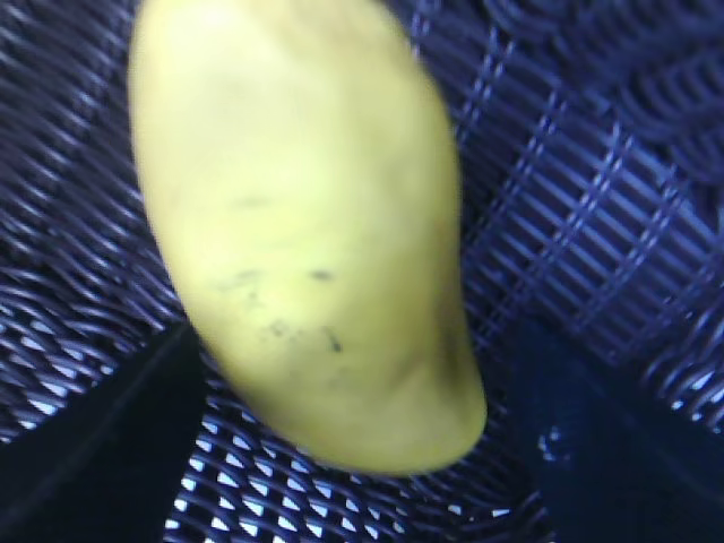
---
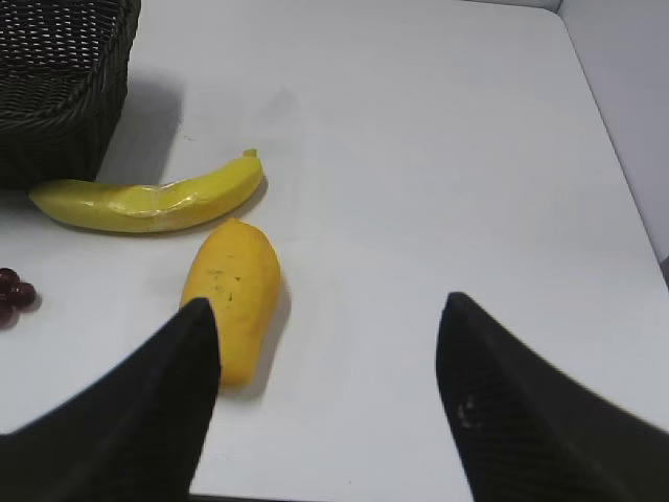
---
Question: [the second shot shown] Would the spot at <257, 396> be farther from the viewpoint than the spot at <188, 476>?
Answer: Yes.

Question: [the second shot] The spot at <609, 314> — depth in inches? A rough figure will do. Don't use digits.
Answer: Fifteen inches.

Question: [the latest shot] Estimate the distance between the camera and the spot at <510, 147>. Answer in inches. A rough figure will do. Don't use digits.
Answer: Twenty inches.

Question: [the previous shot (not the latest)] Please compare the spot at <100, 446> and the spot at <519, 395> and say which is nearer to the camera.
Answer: The spot at <100, 446>.

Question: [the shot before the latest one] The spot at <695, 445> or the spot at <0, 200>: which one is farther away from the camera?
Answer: The spot at <0, 200>.

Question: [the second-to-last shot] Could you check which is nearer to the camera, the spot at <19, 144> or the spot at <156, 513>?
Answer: The spot at <156, 513>.

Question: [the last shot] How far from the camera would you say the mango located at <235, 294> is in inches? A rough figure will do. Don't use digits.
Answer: Twelve inches.

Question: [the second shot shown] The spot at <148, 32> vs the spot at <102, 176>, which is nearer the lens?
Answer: The spot at <102, 176>.

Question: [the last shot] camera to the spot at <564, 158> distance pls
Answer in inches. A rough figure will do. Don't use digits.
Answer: Nineteen inches.

